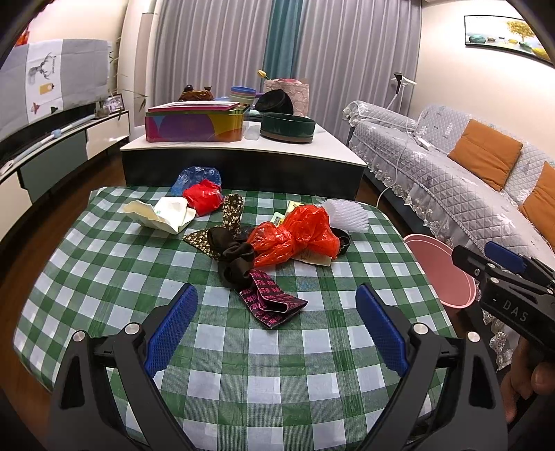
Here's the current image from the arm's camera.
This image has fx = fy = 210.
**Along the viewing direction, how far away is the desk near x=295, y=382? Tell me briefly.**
The desk near x=295, y=382 is at a depth of 0.173 meters.

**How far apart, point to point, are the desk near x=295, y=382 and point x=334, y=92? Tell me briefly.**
Point x=334, y=92 lies at a distance from the desk near x=295, y=382 of about 2.393 meters.

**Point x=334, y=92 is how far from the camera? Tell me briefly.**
Point x=334, y=92 is at a depth of 1.881 meters.

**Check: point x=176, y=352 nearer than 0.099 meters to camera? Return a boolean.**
false

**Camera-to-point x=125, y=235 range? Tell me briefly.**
Point x=125, y=235 is at a depth of 0.303 meters.

